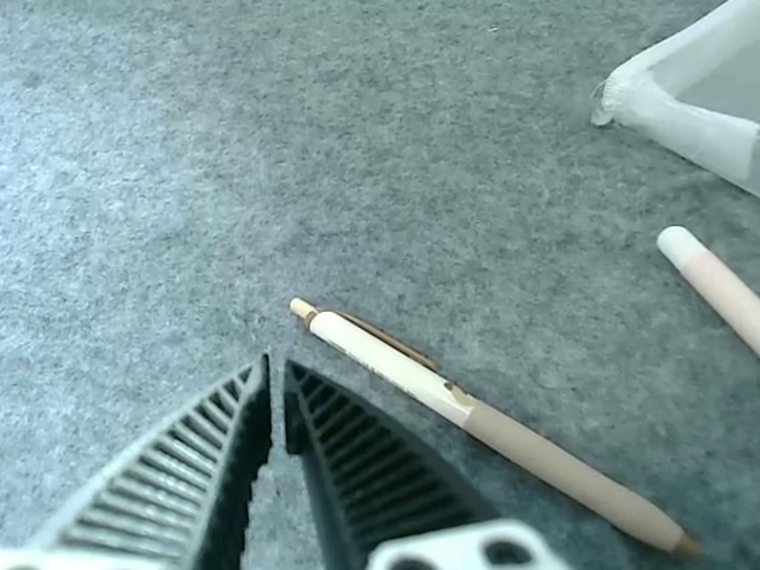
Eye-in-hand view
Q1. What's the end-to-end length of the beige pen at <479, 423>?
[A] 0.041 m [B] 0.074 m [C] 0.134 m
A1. C

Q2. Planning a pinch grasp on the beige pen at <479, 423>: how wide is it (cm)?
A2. 1.0 cm

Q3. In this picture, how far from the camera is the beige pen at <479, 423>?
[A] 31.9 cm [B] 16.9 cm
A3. B

